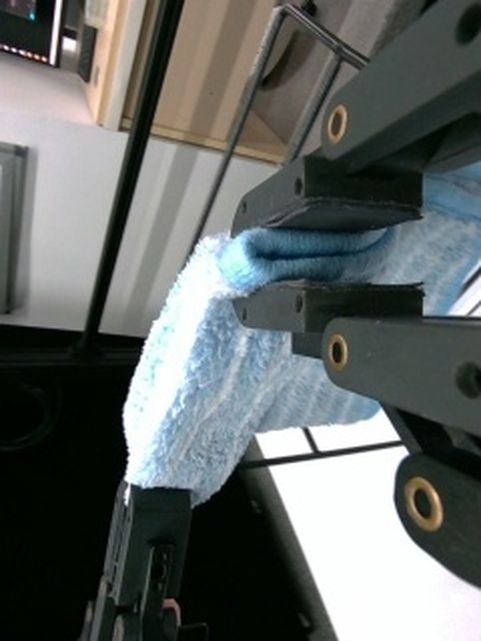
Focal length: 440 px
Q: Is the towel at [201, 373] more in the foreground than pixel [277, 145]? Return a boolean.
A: True
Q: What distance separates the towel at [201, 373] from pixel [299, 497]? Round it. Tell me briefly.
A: approx 52 cm
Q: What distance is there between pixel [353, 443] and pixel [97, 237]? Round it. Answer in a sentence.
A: My estimate is 122 cm.
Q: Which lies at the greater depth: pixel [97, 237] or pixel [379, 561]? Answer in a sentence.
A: Pixel [97, 237] is further.
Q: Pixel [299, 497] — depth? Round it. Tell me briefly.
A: 58 cm or so.
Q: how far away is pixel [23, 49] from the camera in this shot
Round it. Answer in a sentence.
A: The depth is 139 cm.
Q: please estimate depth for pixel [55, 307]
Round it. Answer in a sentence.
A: The depth is 161 cm.
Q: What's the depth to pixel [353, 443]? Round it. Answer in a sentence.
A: It's 50 cm away.
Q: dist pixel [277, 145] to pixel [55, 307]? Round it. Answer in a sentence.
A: That's roughly 103 cm.
